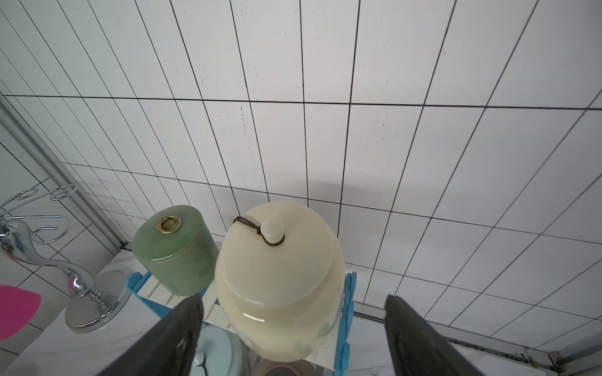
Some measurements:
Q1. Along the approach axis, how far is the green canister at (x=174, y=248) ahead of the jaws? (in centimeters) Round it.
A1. 12

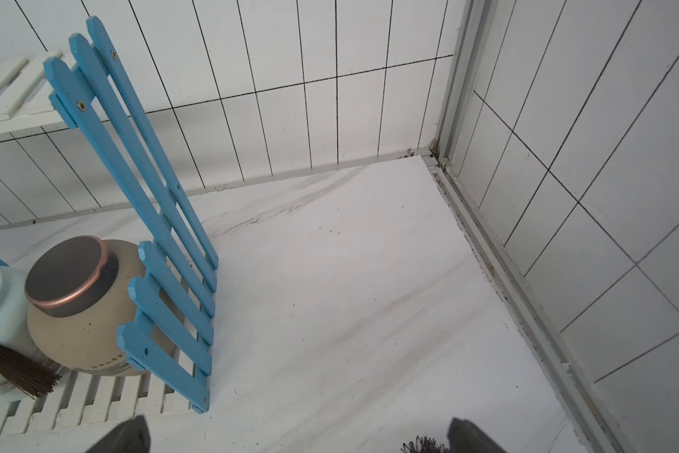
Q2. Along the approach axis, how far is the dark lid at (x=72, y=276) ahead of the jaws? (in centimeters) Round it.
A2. 17

